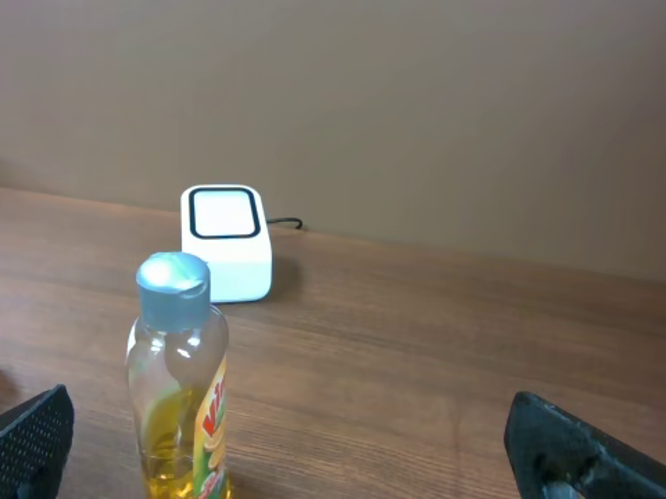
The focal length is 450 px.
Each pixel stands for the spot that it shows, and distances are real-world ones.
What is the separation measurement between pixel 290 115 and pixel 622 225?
0.437 meters

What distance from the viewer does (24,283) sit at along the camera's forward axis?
44.2 cm

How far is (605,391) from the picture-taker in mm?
402

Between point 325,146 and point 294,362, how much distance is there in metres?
0.313

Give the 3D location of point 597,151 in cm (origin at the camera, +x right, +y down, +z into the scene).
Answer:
(30.8, -11.5, 55.6)

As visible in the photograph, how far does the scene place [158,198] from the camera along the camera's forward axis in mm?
659

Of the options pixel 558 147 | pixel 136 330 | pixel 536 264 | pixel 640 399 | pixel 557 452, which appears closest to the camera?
pixel 557 452

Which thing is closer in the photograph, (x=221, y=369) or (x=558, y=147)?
(x=221, y=369)

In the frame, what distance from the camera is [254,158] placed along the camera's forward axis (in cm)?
61.3

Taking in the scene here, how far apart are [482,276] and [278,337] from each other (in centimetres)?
28.5

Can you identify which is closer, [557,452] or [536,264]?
[557,452]

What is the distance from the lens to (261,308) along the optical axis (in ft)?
1.489

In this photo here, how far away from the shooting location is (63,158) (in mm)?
651

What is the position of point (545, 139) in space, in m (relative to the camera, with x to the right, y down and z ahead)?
(0.250, -0.131, 0.557)

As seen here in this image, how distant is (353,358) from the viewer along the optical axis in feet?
1.316

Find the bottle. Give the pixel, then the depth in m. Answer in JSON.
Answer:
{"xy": [181, 374], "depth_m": 0.189}

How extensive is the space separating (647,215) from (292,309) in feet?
1.481

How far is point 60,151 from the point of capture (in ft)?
2.120

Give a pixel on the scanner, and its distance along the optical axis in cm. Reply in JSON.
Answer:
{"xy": [226, 241], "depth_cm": 44.4}
